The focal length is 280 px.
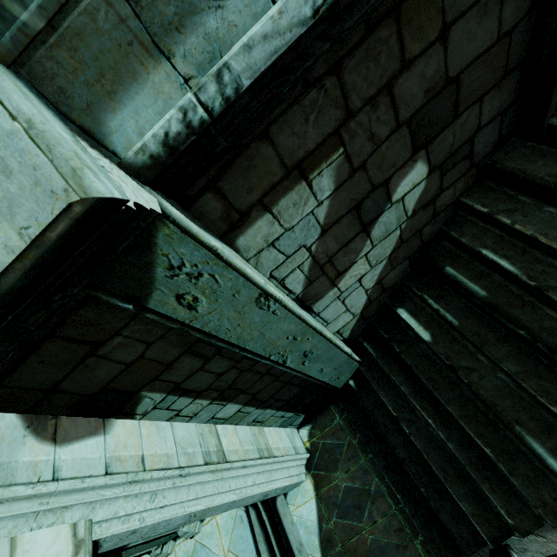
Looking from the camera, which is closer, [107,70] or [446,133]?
[107,70]

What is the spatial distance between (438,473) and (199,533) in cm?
540

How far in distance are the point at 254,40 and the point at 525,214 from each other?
284 centimetres

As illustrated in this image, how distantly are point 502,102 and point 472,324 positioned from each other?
81.9 inches

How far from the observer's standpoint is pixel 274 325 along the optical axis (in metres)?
2.48

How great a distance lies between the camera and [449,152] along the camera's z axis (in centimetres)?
243

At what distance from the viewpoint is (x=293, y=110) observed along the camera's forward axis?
1596 mm

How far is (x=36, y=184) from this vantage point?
74cm

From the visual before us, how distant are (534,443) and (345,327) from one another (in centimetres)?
205

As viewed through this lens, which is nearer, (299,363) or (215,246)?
(215,246)

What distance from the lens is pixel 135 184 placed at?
1195 mm

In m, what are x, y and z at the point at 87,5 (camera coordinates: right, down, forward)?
(-0.60, -0.85, 0.87)

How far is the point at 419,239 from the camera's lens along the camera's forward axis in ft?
10.3

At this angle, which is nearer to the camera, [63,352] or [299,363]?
[63,352]

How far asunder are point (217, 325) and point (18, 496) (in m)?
1.42

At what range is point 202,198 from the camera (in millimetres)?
1685

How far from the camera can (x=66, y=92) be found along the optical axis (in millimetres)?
972

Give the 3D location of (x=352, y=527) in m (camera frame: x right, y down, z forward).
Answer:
(1.05, 3.56, 3.98)

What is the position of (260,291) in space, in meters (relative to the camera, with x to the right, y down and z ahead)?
(-0.13, 0.10, 2.10)

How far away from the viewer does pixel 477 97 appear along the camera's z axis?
85.2 inches

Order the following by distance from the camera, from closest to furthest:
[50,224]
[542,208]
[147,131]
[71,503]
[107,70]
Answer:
[50,224] < [107,70] < [147,131] < [71,503] < [542,208]

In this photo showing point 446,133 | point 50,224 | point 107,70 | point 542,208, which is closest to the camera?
point 50,224

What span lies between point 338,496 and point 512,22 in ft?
18.3
